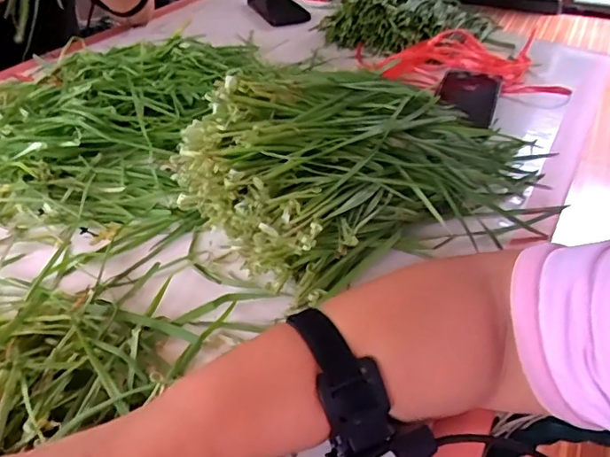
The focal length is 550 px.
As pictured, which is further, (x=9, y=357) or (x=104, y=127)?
(x=104, y=127)

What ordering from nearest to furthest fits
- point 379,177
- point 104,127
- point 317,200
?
point 317,200
point 379,177
point 104,127

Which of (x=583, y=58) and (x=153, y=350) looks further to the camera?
(x=583, y=58)

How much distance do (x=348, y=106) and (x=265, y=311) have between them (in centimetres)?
20.4

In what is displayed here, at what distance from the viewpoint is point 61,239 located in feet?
1.63

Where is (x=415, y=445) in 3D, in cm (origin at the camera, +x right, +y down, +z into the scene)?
(6.5, 12.8, 32.6)

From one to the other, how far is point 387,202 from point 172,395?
0.27 meters

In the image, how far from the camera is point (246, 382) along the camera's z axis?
11.70 inches

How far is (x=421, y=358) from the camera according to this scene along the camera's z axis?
327 mm

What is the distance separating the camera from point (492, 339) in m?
0.34

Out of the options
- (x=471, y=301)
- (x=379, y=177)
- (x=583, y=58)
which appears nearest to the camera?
(x=471, y=301)

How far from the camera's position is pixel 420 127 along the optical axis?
0.56 meters

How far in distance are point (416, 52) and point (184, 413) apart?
0.63 meters

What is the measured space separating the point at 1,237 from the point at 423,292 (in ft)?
1.29

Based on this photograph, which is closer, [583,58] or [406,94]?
[406,94]

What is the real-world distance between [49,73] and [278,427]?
23.56 inches

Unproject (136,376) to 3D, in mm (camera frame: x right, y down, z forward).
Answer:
(-114, 101, 376)

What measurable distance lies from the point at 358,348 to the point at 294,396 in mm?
47

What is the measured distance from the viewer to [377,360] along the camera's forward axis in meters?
0.31

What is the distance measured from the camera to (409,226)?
505 millimetres

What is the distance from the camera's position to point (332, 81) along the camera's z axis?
20.21 inches

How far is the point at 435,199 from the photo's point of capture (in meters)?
0.52

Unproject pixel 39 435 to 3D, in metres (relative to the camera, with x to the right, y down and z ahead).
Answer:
(-0.157, 0.122, 0.326)
